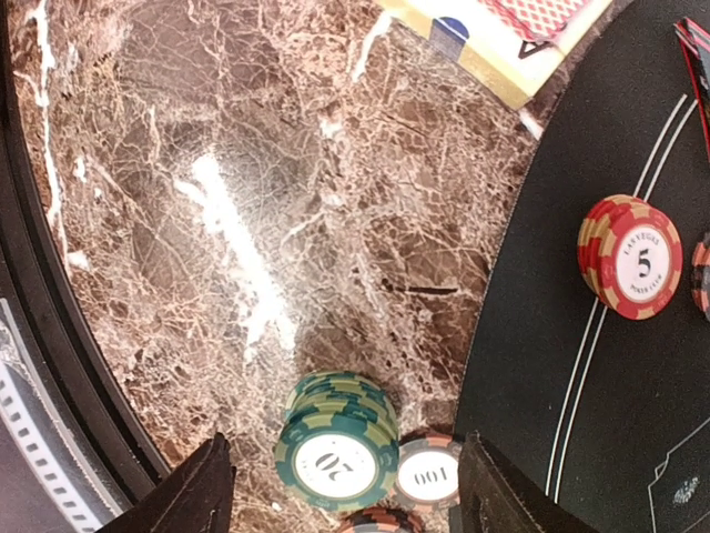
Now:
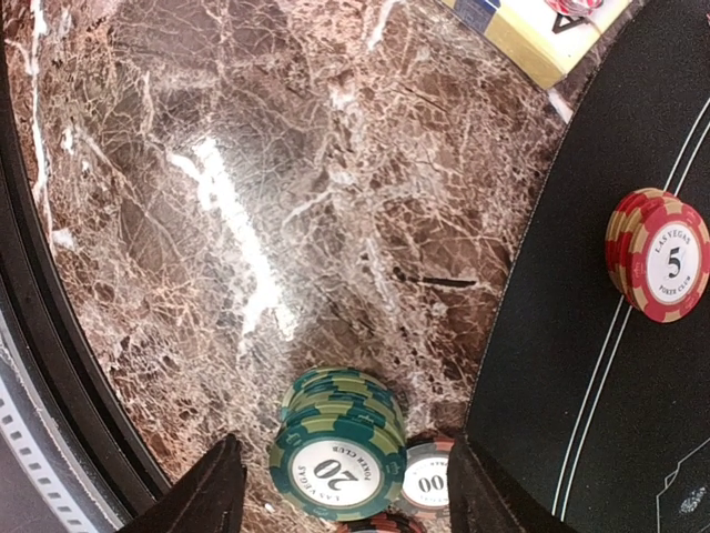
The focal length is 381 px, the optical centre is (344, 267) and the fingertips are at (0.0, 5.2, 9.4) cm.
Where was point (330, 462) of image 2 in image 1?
[329, 455]
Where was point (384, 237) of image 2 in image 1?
[372, 252]
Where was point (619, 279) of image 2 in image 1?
[591, 281]
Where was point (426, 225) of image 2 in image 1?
[410, 240]
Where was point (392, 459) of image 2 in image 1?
[384, 450]
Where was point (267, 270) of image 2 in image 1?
[269, 285]
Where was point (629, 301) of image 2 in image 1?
[602, 301]
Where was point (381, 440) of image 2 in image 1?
[374, 433]
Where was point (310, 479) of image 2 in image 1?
[311, 471]
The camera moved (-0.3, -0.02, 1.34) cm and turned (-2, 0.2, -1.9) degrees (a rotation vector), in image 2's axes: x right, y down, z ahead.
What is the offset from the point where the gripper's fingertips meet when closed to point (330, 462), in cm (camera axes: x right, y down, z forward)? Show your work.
Same point in image 1: (329, 455)
Lens distortion: significant, but it mostly cancels in the depth
Without the rotation = (329, 455) rotated by (2, -0.2, 1.9) degrees = (322, 438)
Disparity in y = 438 − 462 = -24 px
Pixels from centre = 438 − 267 = 171 px
Depth = (focal length × move down − pixels from centre × move ahead) / disparity = (381 × (-0.02) − 171 × 1.34) / (-24) = (-7.62 − 229.14) / (-24) = -236.76 / (-24) = 9.9 cm
Right of the camera ≈ -0.4 cm
Down from the camera ≈ 5.6 cm
Offset = (right, down, depth) − fingertips = (-0.4, 5.6, 9.9) − (0.0, 5.2, 9.4) = (-0.4, 0.4, 0.5) cm
Between the fingers? yes
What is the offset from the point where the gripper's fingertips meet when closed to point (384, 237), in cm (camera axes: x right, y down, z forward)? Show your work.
Same point in image 1: (372, 252)
Lens distortion: small
Without the rotation = (372, 252) rotated by (2, -0.2, 1.9) degrees = (371, 240)
Disparity in x = 371 − 384 = -13 px
Pixels from centre = 371 − 344 = 27 px
Depth = (focal length × move right − pixels from centre × move ahead) / disparity = (381 × (-0.3) − 27 × 1.34) / (-13) = (-114.3 − 36.18) / (-13) = -150.48 / (-13) = 11.6 cm
Right of the camera = (x − centre x) × depth / focal length = (384 − 344) × 11.6 / 381 = 1.2 cm
Down from the camera = (y − centre y) × depth / focal length = (237 − 267) × 11.6 / 381 = -0.9 cm
Offset = (right, down, depth) − fingertips = (1.2, -0.9, 11.6) − (0.0, 5.2, 9.4) = (1.2, -6.1, 2.2) cm
Between the fingers? no
